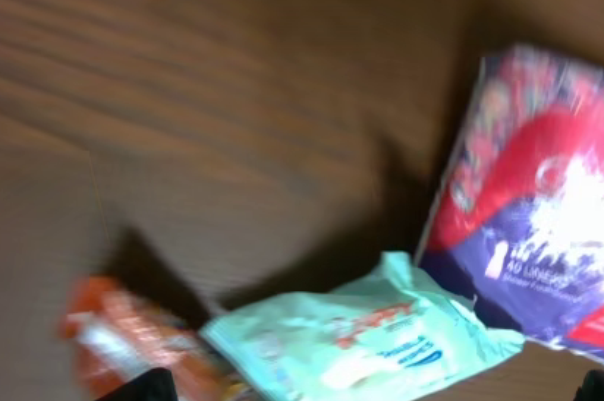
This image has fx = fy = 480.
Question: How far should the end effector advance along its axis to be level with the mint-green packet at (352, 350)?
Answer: about 0.091 meters

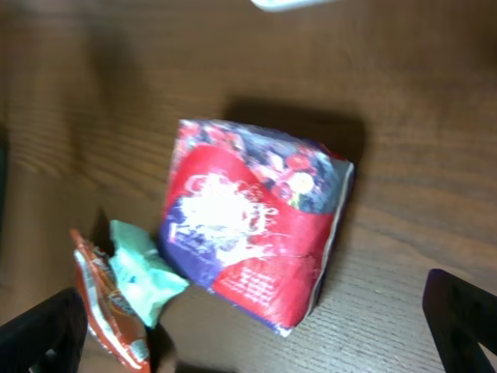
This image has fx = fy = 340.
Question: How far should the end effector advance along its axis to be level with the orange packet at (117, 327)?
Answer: about 0.167 meters

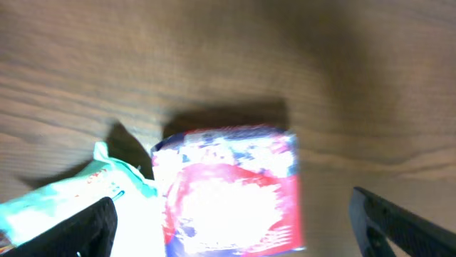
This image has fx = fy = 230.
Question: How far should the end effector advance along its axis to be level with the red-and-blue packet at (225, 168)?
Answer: about 0.084 meters

